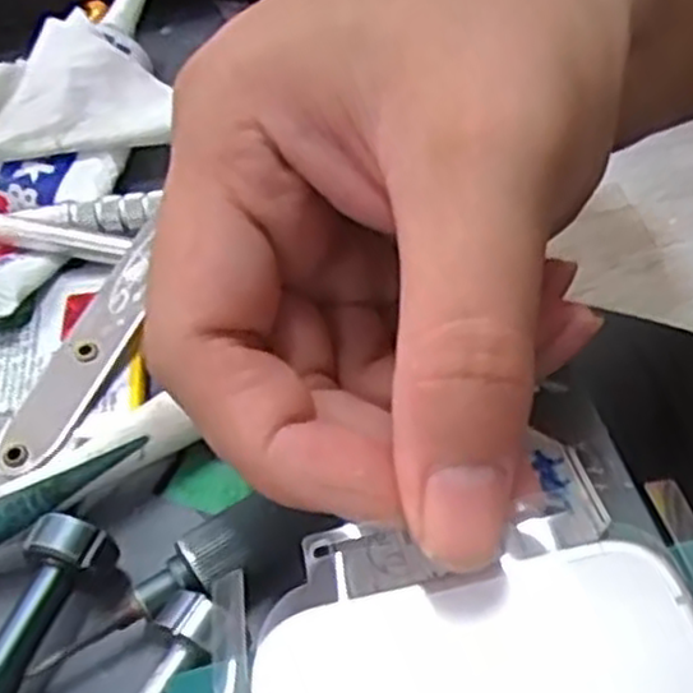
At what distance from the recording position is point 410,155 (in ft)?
0.514

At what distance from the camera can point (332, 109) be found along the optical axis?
0.534 ft

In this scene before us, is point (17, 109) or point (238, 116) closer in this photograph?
point (238, 116)

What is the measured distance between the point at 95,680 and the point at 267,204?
0.330 ft

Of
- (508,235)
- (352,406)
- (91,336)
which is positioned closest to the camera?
(508,235)

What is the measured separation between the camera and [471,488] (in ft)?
0.494

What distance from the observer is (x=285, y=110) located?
164mm

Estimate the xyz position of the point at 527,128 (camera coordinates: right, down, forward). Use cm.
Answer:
(3.0, -3.6, 15.0)

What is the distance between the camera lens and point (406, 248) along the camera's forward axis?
156mm

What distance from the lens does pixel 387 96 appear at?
159mm

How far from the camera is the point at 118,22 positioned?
0.311 meters

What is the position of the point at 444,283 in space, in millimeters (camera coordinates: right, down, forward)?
(16, -10, 150)

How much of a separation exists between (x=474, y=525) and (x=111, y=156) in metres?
0.181

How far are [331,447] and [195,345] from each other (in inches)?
1.15

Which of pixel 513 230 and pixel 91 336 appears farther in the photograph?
pixel 91 336

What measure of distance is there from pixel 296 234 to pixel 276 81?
0.088 ft

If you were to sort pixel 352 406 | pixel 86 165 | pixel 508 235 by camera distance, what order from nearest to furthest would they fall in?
pixel 508 235, pixel 352 406, pixel 86 165

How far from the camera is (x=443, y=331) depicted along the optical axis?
148mm

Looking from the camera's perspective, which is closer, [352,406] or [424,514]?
[424,514]

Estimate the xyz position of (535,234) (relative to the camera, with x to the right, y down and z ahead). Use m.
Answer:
(0.031, -0.019, 0.151)

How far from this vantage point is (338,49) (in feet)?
0.535

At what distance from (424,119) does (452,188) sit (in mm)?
14
